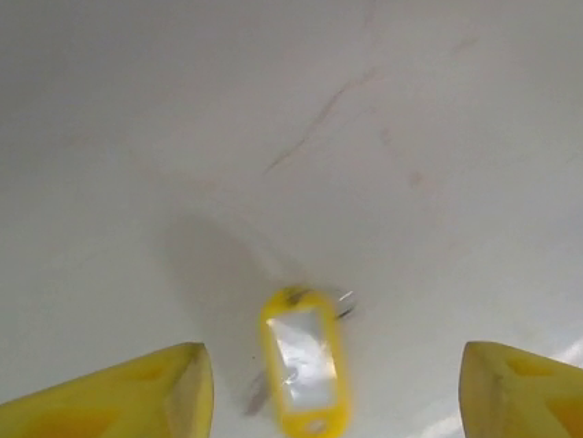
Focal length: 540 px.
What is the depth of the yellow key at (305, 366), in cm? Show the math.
Actual span ~ 2.4 cm
Endpoints: (264, 368), (345, 365)
Apparent span = sqrt((345 - 264)**2 + (368 - 365)**2) = 81 px
Depth = focal length * actual span / apparent span = 540 * 2.4 / 81 = 16.0 cm
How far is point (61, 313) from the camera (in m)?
0.162
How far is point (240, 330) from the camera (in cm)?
16.2
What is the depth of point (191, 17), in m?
0.169
